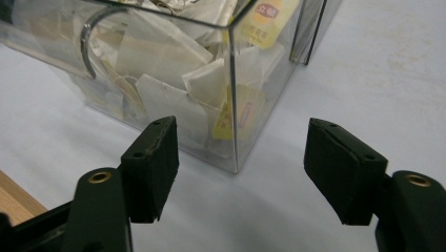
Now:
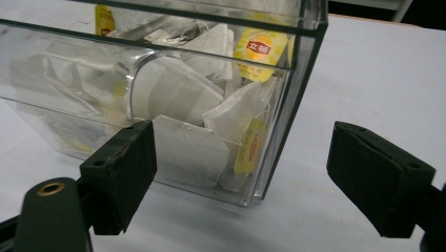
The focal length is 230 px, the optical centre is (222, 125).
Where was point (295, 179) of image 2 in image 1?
[335, 59]
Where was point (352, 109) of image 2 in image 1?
[400, 22]
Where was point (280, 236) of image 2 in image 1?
[317, 87]
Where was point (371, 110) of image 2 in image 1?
[420, 23]
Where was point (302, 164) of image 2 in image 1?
[343, 52]
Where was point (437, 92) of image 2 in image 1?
out of view
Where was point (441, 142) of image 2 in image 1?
out of view
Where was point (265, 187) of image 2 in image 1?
[310, 49]
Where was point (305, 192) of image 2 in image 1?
[342, 67]
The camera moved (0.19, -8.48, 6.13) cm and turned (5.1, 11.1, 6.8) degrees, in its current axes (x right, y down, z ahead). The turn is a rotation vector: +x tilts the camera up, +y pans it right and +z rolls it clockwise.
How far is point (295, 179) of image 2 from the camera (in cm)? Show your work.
In image 1: (335, 59)
Lens distortion: small
Without the rotation = (335, 59) rotated by (-5.1, -11.1, -6.8) degrees = (276, 75)
Shift in y = 75 - 179 = -104 px
Pixels from centre = 75 - 125 = -50 px
Depth = (focal length · move down - pixels from centre · move ahead) / shift = (230 · (-8.48) - (-50) · 6.13) / (-104) = (-1950.4 - (-306.5)) / (-104) = -1643.9 / (-104) = 15.8 cm
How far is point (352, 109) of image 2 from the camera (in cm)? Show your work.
In image 1: (400, 22)
Lens distortion: small
Without the rotation = (400, 22) rotated by (-5.1, -11.1, -6.8) degrees = (323, 41)
Shift in y = 41 - 109 = -68 px
Pixels from centre = 41 - 125 = -84 px
Depth = (focal length · move down - pixels from centre · move ahead) / shift = (230 · (-8.48) - (-84) · 6.13) / (-68) = (-1950.4 - (-514.92)) / (-68) = -1435.48 / (-68) = 21.1 cm
